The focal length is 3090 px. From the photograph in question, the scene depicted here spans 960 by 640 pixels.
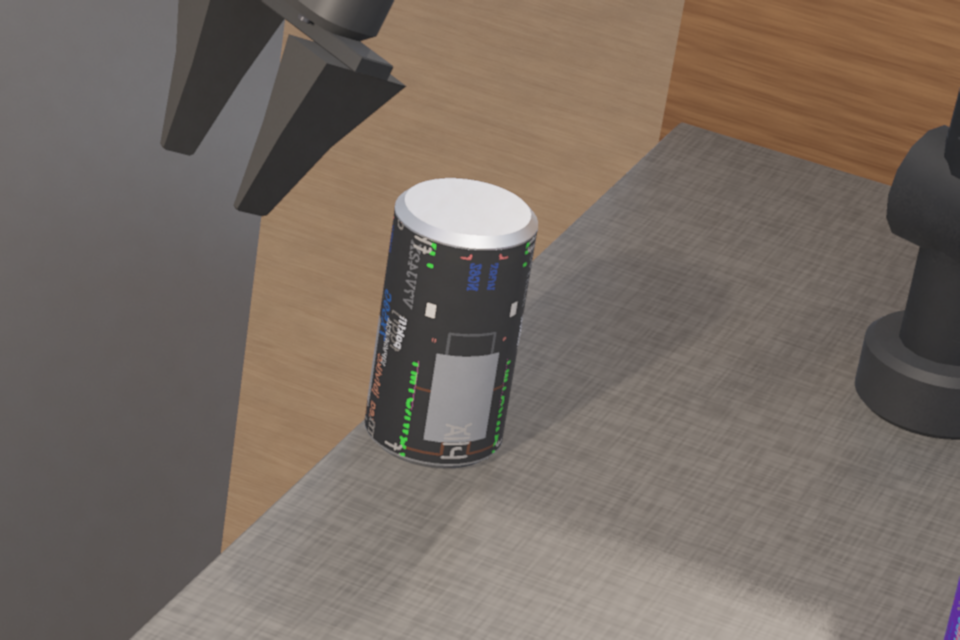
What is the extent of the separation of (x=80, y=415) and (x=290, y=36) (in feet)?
2.73

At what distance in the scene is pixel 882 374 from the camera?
1529mm

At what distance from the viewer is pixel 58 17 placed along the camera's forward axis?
1653 mm

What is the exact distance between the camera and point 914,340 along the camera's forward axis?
153.1 cm

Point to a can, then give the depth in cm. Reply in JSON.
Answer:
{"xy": [450, 322], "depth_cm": 139.6}

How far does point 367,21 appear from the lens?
1044mm

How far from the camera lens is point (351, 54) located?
1.03 meters

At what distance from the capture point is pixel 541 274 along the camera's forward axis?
163.0 centimetres

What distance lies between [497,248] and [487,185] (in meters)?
0.06

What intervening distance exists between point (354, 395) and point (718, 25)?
1.47 metres

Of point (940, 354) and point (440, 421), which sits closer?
point (440, 421)

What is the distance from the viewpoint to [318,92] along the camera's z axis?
1.04 m

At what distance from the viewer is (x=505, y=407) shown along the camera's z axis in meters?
1.44

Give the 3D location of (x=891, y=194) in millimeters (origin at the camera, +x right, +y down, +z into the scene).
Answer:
(201, -61, 1508)

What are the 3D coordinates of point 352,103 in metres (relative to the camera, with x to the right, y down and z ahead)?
(-0.043, -0.074, 1.048)

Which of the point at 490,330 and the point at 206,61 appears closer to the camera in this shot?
the point at 206,61

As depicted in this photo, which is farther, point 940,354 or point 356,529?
point 940,354

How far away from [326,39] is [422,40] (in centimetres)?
306.0
